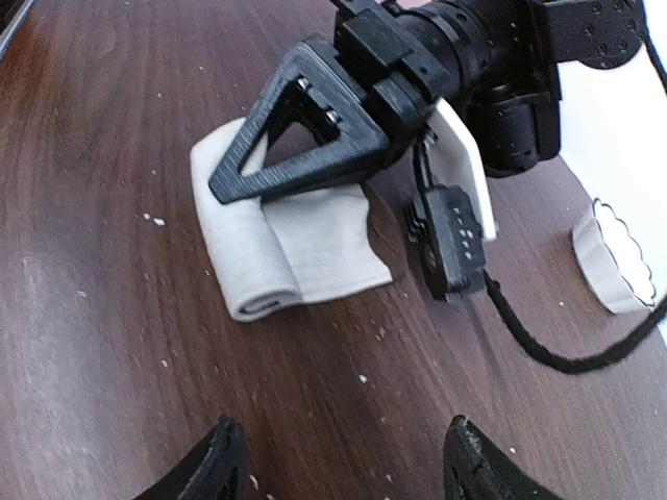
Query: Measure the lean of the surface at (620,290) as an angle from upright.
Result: 12 deg
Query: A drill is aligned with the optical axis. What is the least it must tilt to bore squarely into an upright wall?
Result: 50 deg
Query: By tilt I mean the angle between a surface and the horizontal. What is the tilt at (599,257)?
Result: 77 deg
